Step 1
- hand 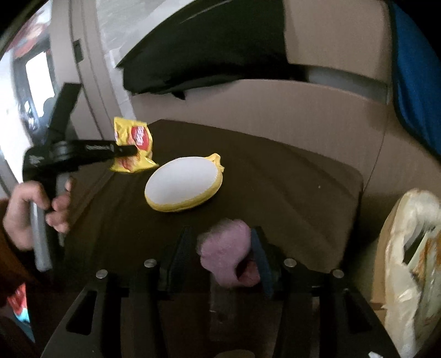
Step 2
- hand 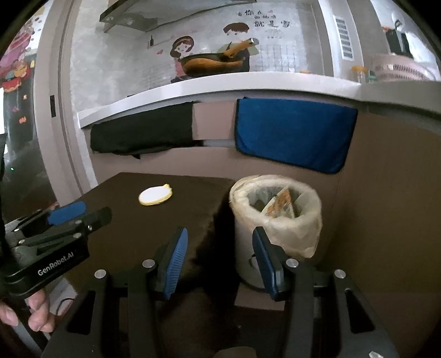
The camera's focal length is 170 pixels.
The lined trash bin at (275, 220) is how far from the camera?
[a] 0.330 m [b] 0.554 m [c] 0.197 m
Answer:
a
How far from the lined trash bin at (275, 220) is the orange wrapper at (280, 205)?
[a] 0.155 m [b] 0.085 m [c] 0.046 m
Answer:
a
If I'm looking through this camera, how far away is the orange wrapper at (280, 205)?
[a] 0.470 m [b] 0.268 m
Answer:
a
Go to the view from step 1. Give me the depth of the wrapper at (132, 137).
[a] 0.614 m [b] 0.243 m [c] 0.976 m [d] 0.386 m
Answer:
b
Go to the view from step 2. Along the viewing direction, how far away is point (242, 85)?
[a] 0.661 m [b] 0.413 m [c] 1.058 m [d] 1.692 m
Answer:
b
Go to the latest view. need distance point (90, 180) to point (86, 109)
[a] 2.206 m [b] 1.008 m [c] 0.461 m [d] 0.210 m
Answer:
c
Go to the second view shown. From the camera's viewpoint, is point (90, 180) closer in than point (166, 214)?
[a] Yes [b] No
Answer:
b
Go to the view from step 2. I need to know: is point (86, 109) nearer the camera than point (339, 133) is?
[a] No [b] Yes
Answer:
a
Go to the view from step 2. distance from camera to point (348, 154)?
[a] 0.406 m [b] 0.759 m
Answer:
a
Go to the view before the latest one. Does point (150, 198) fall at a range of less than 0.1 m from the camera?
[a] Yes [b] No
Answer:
b
